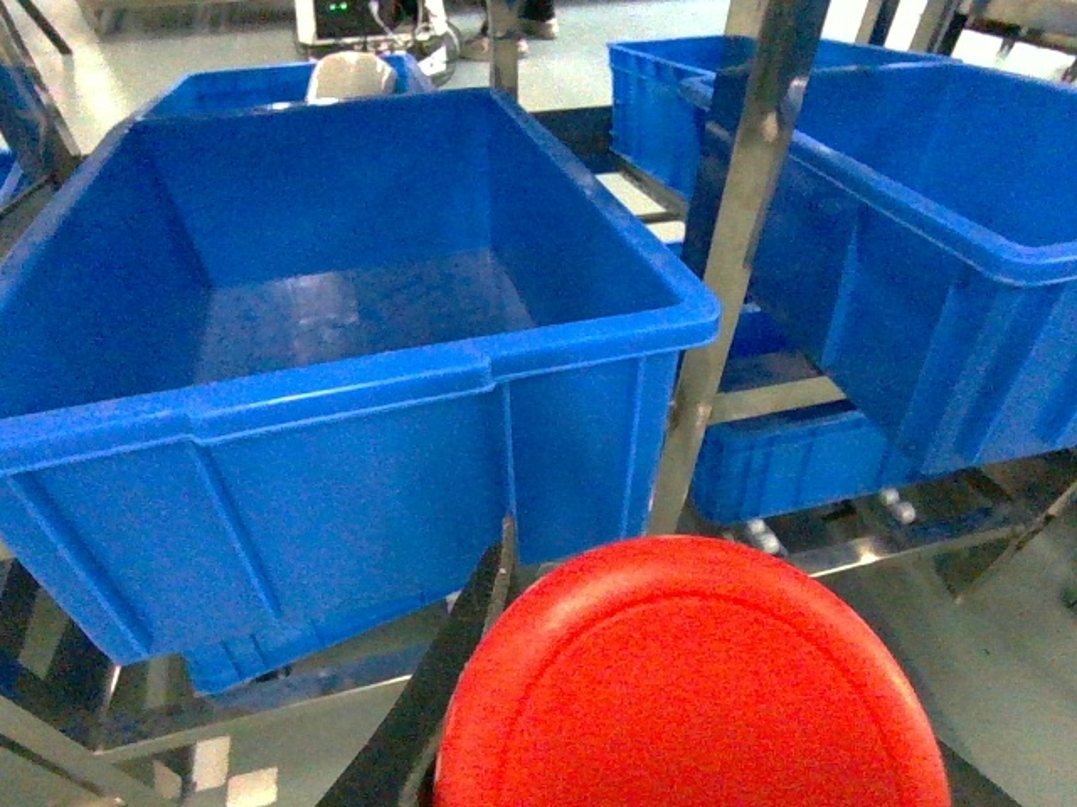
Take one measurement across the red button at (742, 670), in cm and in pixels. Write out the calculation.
Real span ≈ 4.0 cm
Edge pixels: (463, 670), (901, 670)
Span in pixels = 901 − 463 = 438 px
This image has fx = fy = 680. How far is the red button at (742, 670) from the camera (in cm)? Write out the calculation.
Distance from the camera = focal length × real span / span in pixels = 680 × 4.0 / 438 = 6.2 cm
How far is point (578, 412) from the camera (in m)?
0.329
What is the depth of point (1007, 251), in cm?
35.5
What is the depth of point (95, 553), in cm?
29.8
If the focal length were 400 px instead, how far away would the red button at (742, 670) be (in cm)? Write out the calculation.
Distance from the camera = focal length × real span / span in pixels = 400 × 4.0 / 438 = 3.7 cm
